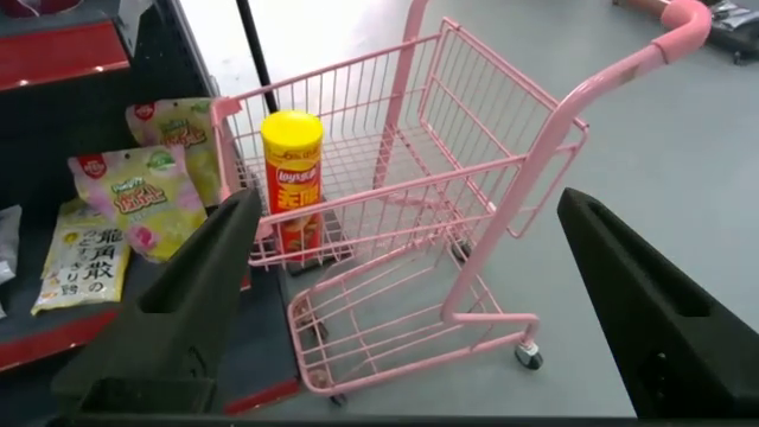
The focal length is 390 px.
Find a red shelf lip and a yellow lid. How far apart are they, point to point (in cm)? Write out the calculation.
Red shelf lip: pixel (45, 57), depth ≈ 36.2 cm
Yellow lid: pixel (291, 128), depth ≈ 43.3 cm
Gap across the image ≈ 21.8 cm
Depth gap = 43.3 - 36.2 = 7.1 cm
Distance = sqrt(gap across the image^2 + depth gap^2) = sqrt(21.8^2 + 7.1^2) = 22.9 cm
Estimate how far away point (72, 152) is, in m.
0.72
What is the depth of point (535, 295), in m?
1.28
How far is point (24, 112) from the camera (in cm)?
65.2
